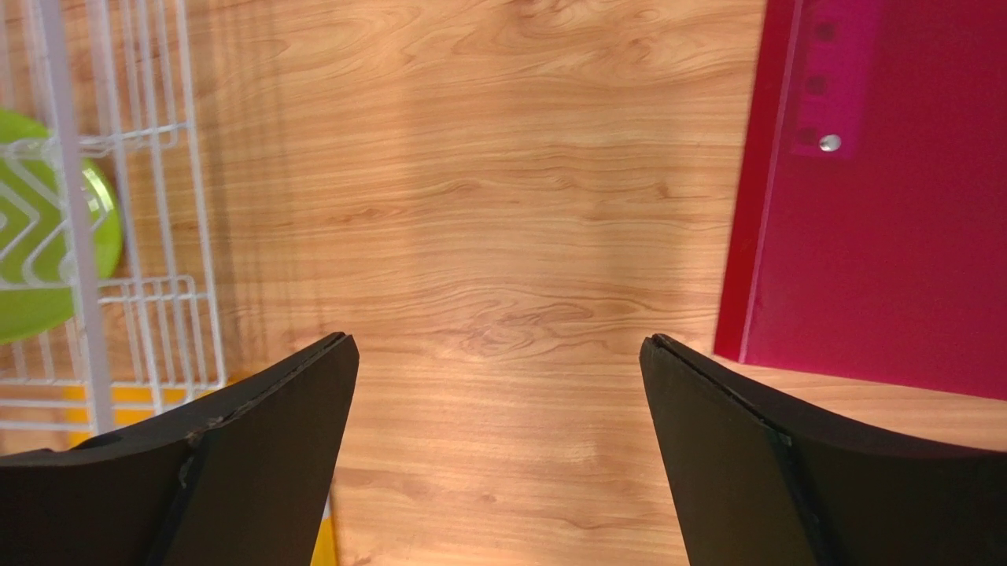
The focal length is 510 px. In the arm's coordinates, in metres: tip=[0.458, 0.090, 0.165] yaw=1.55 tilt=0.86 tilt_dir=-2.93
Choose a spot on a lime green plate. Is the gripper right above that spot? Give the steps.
Lime green plate: pixel (36, 309)
Where the gripper would land: (565, 297)
Offset right in the image ≈ -0.342 m
Offset up in the image ≈ -0.008 m
Image right, in the arm's axes = (cos(yaw), sin(yaw)) = (cos(1.55), sin(1.55)) = (0.021, 1.000)
Image up, in the arm's axes = (-sin(yaw), cos(yaw)) = (-1.000, 0.021)
Move = offset right × image right + offset up × image up = -0.342 × (0.021, 1.000) + (-0.008) × (-1.000, 0.021) = (0.001, -0.342) m
Target = tip + move = (0.458, 0.090) + (0.001, -0.342) = (0.459, -0.252) m
Distance to move = √(0.001² + (-0.342)²) = 0.342 m
Lined up (within 0.02 m)? 0.342 ≥ 0.02, so no
